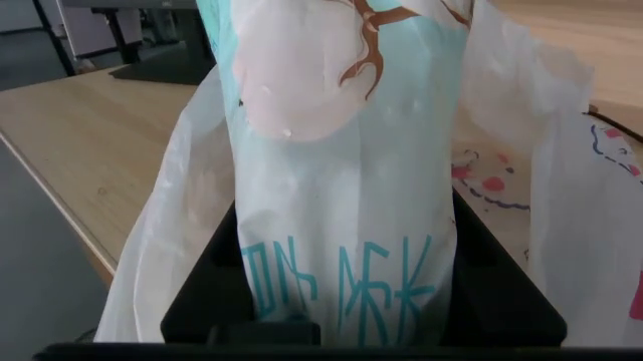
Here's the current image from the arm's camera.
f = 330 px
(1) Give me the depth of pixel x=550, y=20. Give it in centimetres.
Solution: 39.0 cm.
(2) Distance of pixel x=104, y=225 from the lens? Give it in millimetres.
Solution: 263 mm.
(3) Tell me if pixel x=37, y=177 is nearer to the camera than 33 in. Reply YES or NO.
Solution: YES.
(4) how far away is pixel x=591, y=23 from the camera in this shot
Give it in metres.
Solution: 0.367 m.
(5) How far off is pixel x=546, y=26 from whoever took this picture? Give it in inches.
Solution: 15.6 in.
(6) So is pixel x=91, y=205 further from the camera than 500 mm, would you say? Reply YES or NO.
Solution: NO.
